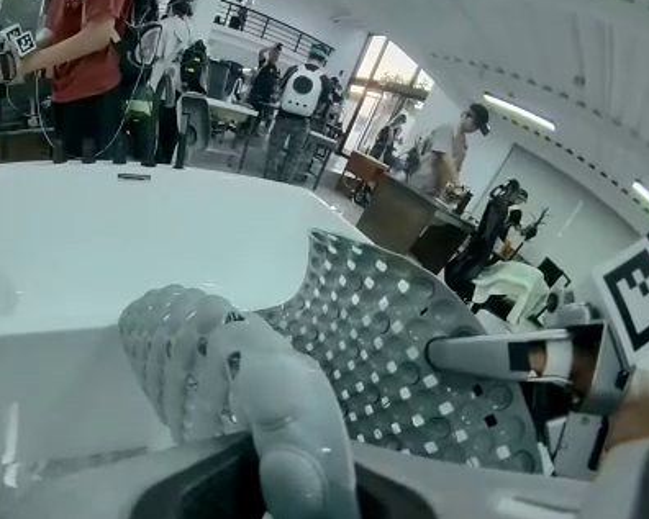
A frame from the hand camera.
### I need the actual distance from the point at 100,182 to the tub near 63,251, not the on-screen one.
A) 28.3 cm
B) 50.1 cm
A)

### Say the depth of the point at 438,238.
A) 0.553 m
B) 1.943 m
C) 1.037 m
B)

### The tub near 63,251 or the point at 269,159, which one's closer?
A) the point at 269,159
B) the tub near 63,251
B)

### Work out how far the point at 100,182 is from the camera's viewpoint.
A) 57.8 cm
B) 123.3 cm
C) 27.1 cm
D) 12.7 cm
A)

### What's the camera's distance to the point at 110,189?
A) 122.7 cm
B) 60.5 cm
B)

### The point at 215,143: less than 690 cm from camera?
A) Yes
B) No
A)

